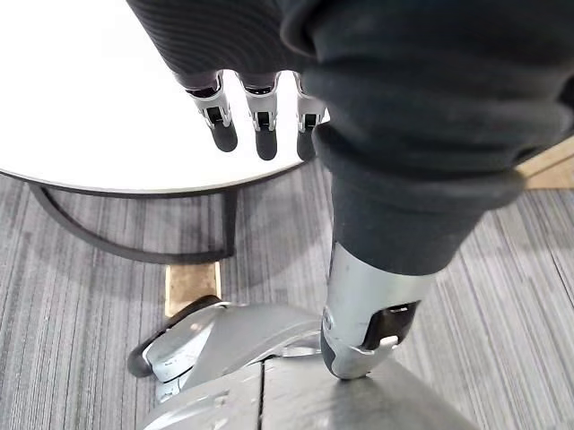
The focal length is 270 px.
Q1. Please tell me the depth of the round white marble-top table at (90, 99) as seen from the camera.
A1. 11 in.

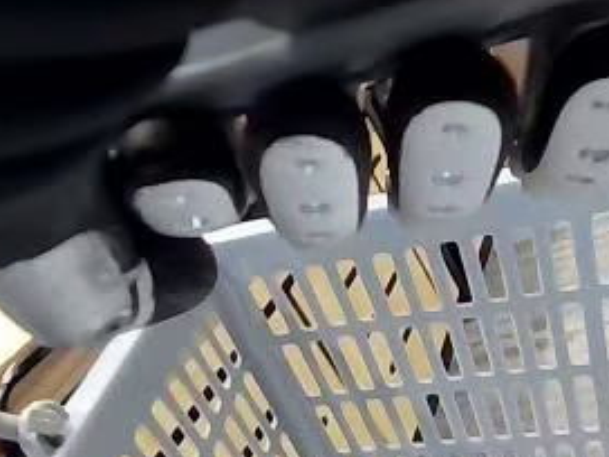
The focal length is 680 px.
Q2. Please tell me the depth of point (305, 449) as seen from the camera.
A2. 15 in.

